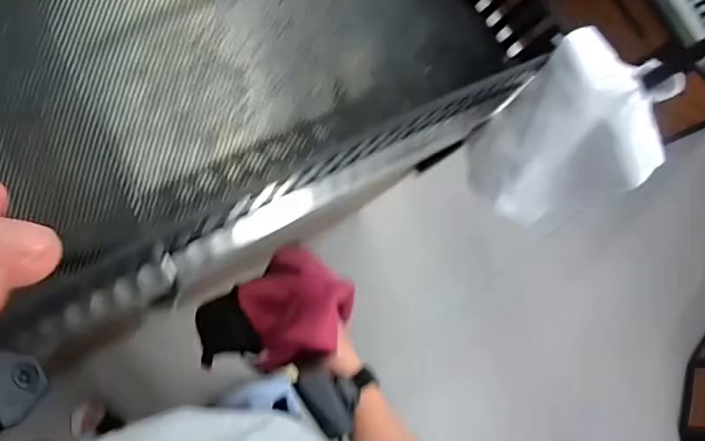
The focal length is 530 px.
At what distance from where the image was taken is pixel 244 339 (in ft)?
1.802

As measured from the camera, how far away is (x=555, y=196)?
0.718 m

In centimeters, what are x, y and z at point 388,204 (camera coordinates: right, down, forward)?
(10.3, -4.6, 149.7)

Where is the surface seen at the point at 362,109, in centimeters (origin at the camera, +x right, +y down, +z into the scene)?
(1.6, -14.3, 68.4)

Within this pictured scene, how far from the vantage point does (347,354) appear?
0.515 metres

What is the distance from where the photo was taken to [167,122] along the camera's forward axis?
1.829 ft

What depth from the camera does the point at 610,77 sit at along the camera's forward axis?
606 millimetres

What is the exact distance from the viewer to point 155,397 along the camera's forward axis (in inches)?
47.48

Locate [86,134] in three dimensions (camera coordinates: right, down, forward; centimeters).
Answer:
(-27.6, -9.8, 50.9)

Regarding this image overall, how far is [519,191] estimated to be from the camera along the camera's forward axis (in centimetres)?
72.6

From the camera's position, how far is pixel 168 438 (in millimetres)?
339

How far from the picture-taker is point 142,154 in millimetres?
544
